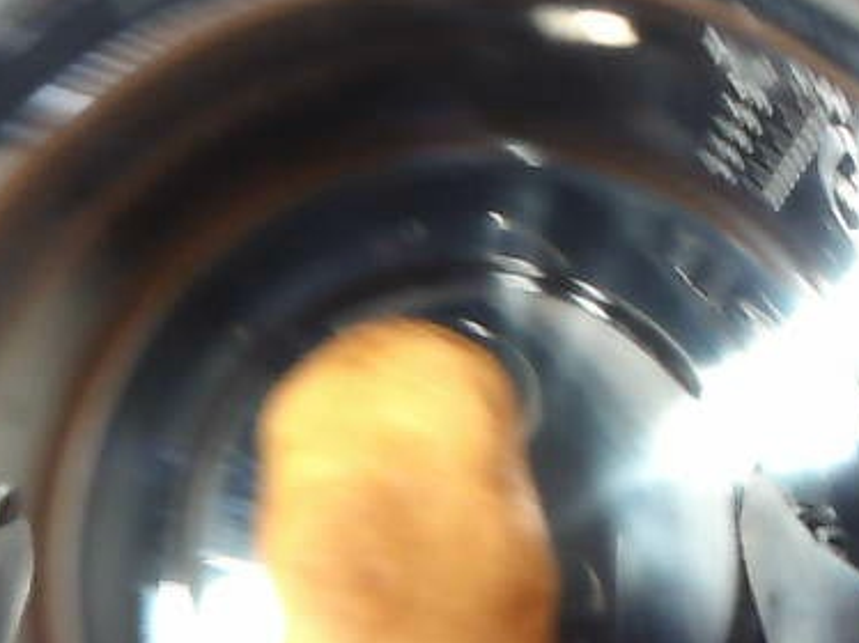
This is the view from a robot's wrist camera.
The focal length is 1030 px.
Input: Given the gripper's current pointing direction, how far ahead of the fingertips is the orange-brown potato at pixel <405, 545>? No need to be exact.
Output: 0.04 meters or so.
Input: In the tool frame, what's the up-or-down component of the offset to the orange-brown potato at pixel <405, 545> from the tool axis? No need to be exact.
Output: 0.03 meters down relative to the gripper axis.
